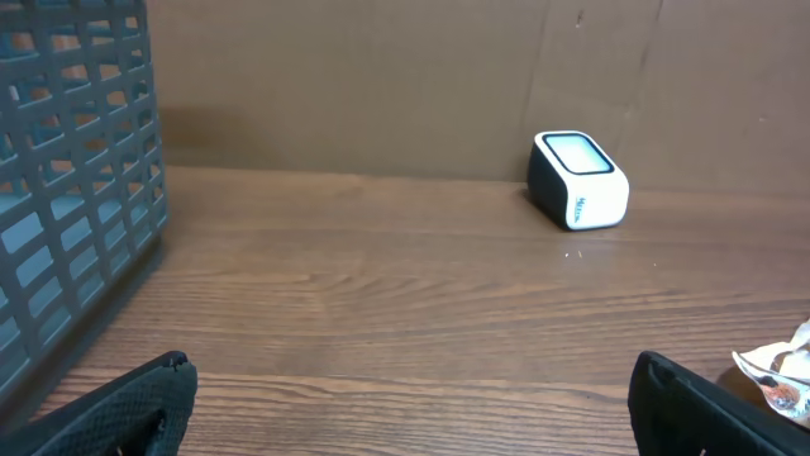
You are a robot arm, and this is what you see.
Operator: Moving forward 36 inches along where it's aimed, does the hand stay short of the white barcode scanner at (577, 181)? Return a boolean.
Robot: False
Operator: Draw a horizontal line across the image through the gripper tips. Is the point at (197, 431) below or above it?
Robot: Below
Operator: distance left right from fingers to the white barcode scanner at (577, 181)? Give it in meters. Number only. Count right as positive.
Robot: 0.200
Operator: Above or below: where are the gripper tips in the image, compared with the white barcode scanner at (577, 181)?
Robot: Below
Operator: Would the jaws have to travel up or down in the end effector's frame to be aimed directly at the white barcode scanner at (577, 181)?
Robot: down
